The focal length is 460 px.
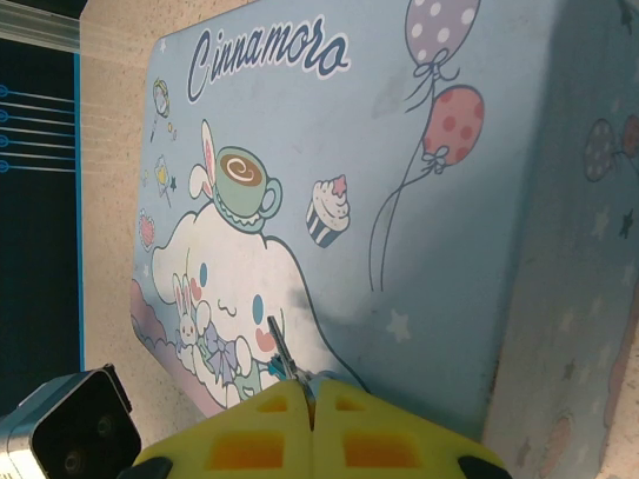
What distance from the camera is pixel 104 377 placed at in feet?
0.60

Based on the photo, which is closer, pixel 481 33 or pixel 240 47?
pixel 481 33

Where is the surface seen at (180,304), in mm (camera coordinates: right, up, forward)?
(-49, -23, 163)

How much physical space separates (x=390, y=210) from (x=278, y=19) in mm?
61

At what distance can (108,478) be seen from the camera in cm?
17.2

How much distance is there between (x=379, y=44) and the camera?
0.09 meters

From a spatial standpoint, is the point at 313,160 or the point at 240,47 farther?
the point at 240,47

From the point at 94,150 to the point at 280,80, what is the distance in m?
0.55

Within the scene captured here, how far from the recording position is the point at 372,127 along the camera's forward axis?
89 millimetres

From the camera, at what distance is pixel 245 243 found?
4.97 inches

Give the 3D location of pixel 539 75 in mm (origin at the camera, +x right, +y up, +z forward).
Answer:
(31, 23, 65)

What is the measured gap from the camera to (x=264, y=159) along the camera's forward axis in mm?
118

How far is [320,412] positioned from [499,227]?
0.135ft

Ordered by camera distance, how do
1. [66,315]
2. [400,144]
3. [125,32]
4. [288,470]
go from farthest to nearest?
1. [66,315]
2. [125,32]
3. [400,144]
4. [288,470]

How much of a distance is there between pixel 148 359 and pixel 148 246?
26.6 cm

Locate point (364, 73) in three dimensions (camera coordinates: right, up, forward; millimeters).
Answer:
(9, 33, 90)

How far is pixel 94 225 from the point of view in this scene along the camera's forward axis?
57.2 cm

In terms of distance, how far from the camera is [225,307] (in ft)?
0.45

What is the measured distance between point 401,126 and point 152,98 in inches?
5.24

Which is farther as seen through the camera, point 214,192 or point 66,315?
point 66,315

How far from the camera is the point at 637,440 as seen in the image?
12.2cm

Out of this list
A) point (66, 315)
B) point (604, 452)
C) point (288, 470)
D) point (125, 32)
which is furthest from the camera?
point (66, 315)

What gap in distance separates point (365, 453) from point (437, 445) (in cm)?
1.2
